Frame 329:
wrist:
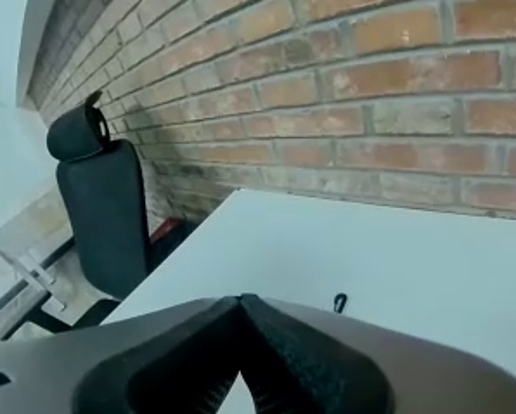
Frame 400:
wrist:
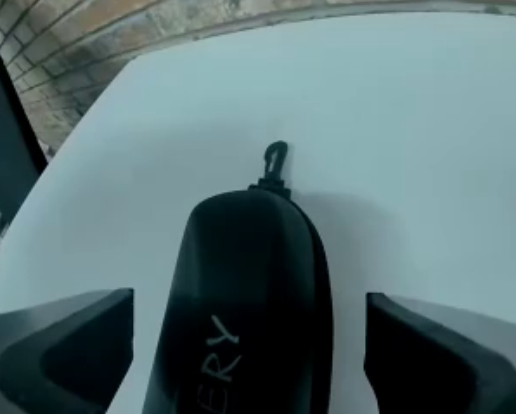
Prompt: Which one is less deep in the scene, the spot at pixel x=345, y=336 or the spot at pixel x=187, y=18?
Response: Of the two, the spot at pixel x=345, y=336 and the spot at pixel x=187, y=18, the one nearest the camera is the spot at pixel x=345, y=336.

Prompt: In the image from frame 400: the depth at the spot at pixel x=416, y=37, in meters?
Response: The distance from the camera to the spot at pixel x=416, y=37 is 0.189 metres.

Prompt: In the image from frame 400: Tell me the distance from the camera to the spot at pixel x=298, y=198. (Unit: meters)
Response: The z-distance from the camera to the spot at pixel x=298, y=198 is 0.164 metres.

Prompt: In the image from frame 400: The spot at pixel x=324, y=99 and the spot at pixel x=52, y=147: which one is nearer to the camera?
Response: Of the spot at pixel x=52, y=147 and the spot at pixel x=324, y=99, the one nearer the lens is the spot at pixel x=324, y=99.

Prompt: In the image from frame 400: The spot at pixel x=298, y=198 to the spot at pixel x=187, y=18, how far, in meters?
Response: The Euclidean distance from the spot at pixel x=298, y=198 to the spot at pixel x=187, y=18 measures 0.307 metres.

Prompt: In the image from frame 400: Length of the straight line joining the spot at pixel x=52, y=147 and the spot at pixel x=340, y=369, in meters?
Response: The straight-line distance between the spot at pixel x=52, y=147 and the spot at pixel x=340, y=369 is 1.724 metres.

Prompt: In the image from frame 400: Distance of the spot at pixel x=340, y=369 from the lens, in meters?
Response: Along the camera's viewing axis, the spot at pixel x=340, y=369 is 0.116 metres out.

